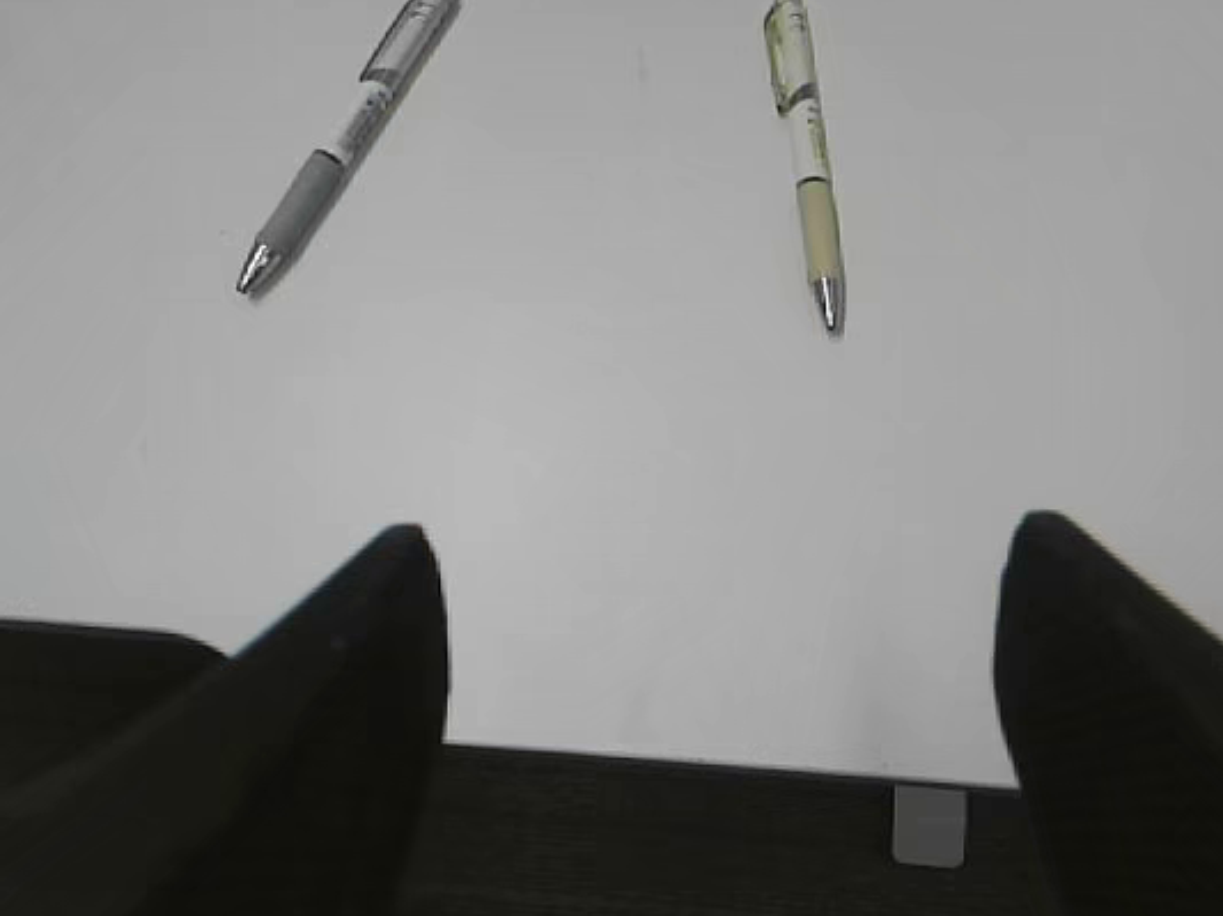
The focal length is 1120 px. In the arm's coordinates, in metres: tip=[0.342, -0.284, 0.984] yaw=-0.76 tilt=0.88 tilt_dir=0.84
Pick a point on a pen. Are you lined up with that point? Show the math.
Pen: pixel (404, 47)
Where the gripper would land, going straight down: (757, 882)
Gap right in the image ≈ -0.115 m
Gap up in the image ≈ 0.247 m
Image right, in the arm's axes = (cos(yaw), sin(yaw)) = (cos(-0.76), sin(-0.76)) = (0.725, -0.689)
Image up, in the arm's axes = (-sin(yaw), cos(yaw)) = (0.689, 0.725)
Move = gap right × image right + gap up × image up = -0.115 × (0.725, -0.689) + 0.247 × (0.689, 0.725) = (0.087, 0.258) m
Goal = tip + move = (0.342, -0.284) + (0.087, 0.258) = (0.429, -0.026) m
Length of the move = √(0.087² + 0.258²) = 0.272 m
Lined up (within 0.02 m)? 0.272 ≥ 0.02, so no
